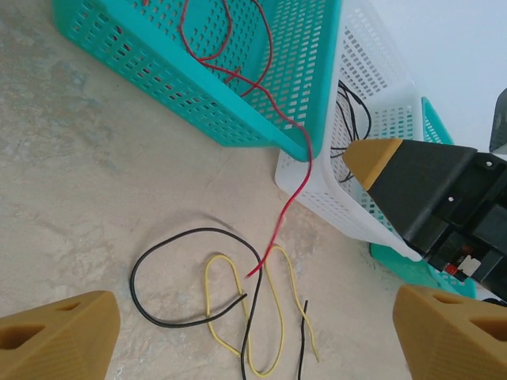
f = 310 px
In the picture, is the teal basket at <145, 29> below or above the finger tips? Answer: above
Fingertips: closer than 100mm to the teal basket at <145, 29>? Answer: nope
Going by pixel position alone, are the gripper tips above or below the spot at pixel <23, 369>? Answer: above
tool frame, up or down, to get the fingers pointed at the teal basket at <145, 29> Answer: up
